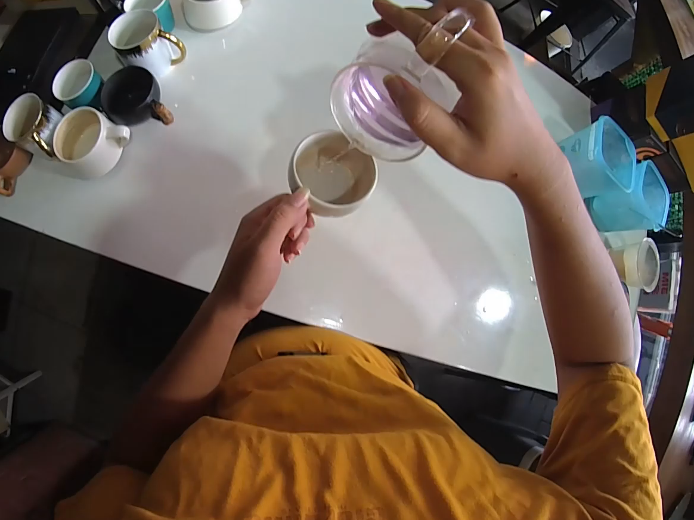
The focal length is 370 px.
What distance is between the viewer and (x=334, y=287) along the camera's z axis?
0.485 meters

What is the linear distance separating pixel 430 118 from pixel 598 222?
572mm

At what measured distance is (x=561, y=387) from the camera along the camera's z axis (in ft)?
1.020

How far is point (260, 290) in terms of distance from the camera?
0.295 m

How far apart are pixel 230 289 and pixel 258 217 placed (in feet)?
0.213

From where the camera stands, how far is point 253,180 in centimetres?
47.3

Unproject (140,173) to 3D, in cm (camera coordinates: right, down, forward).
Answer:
(-27.7, -12.3, 43.5)

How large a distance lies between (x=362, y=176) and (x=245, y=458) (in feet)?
0.930

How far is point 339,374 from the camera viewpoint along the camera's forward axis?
34.6cm

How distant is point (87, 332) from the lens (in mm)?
1248

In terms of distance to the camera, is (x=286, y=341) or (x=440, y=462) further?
(x=286, y=341)

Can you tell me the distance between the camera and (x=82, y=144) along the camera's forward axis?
405 millimetres

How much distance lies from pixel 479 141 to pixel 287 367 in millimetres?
269

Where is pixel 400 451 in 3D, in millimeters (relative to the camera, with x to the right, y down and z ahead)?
(42, 135, 234)

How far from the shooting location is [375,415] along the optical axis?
0.996ft

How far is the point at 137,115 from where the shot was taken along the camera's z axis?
1.390 ft

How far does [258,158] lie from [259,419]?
337 mm

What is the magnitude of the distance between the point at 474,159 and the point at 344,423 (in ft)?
0.751

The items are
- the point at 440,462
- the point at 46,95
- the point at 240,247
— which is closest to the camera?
the point at 440,462

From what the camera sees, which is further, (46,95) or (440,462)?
(46,95)

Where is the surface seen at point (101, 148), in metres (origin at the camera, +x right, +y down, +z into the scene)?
(-0.299, -0.146, 0.366)

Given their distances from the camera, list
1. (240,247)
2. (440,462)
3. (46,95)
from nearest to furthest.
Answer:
(440,462) < (240,247) < (46,95)

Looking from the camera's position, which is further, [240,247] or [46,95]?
[46,95]
